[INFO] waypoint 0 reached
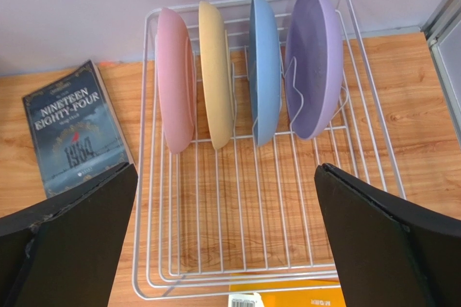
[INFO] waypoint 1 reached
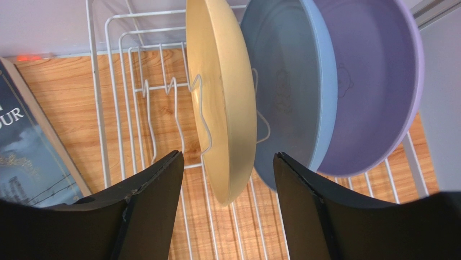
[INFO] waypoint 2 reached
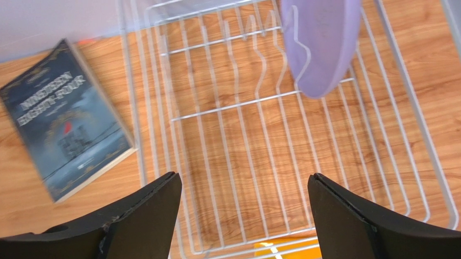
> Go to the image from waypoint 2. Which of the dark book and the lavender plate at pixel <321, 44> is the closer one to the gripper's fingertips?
The lavender plate
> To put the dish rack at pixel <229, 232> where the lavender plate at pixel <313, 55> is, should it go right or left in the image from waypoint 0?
Right
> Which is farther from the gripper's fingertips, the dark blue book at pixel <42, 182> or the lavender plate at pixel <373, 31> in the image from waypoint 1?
The dark blue book
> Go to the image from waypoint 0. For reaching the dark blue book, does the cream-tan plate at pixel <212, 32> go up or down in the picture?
Down
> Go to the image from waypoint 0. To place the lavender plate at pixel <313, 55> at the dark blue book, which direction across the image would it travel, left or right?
Left
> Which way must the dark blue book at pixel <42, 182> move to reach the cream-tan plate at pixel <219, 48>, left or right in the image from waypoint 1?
Right
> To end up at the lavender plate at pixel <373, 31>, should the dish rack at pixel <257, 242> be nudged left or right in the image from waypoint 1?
Right
